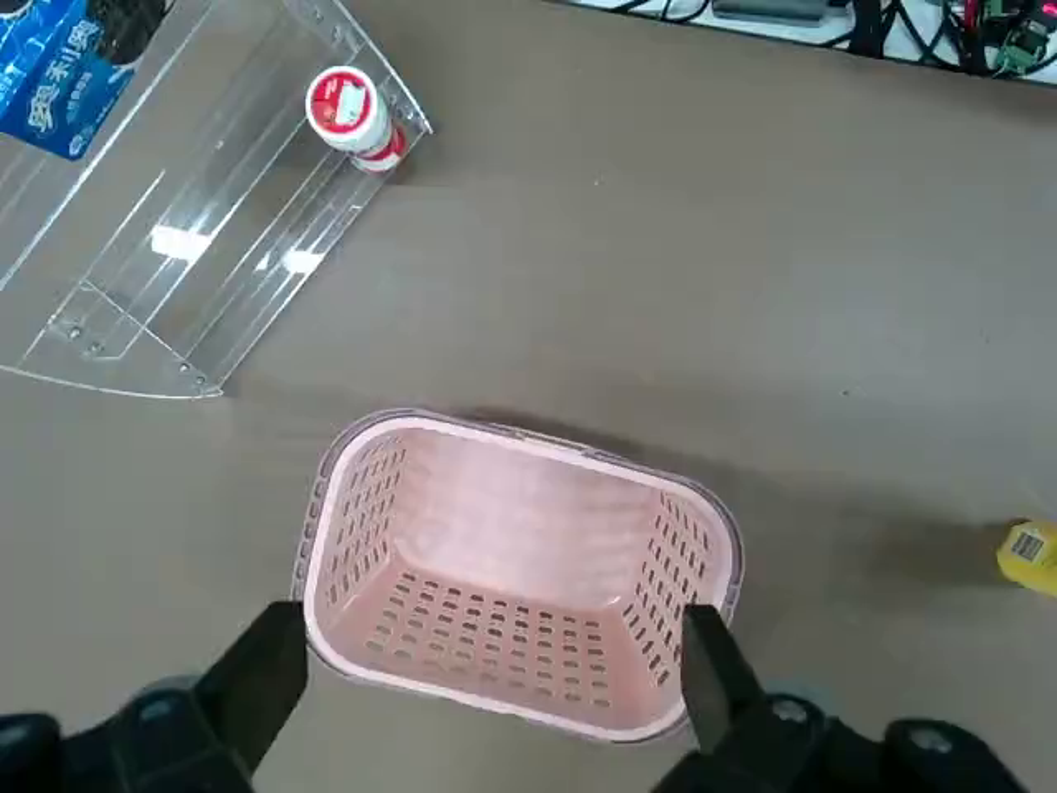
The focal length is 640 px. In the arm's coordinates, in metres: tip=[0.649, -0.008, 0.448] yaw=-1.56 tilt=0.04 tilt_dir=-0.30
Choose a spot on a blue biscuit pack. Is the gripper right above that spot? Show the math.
Blue biscuit pack: pixel (71, 53)
Where the gripper would land: (520, 445)
Offset right in the picture ≈ -0.235 m
Offset up in the picture ≈ 0.223 m
Picture right, in the arm's axes = (cos(yaw), sin(yaw)) = (cos(-1.56), sin(-1.56)) = (0.011, -1.000)
Picture up, in the arm's axes = (-sin(yaw), cos(yaw)) = (1.000, 0.011)
Move = offset right * picture right + offset up * picture up = -0.235 * (0.011, -1.000) + 0.223 * (1.000, 0.011) = (0.220, 0.237) m
Target = tip + move = (0.649, -0.008) + (0.220, 0.237) = (0.869, 0.229) m
Distance to move = sqrt(0.220^2 + 0.237^2) = 0.323 m
Lined up (within 0.02 m)? 0.323 >= 0.02, so no
